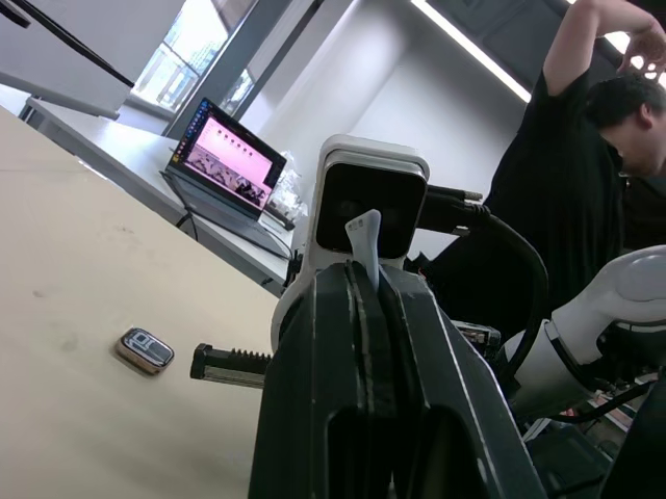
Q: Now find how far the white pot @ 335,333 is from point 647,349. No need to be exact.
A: can't see any white pot
Q: What depth would a depth sensor at the camera report for point 118,385? No need to be exact.
A: 26 centimeters
Q: Need depth of point 613,331 from the camera. No need to be exact.
A: 27 centimeters
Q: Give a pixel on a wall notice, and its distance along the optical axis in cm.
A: no wall notice in view
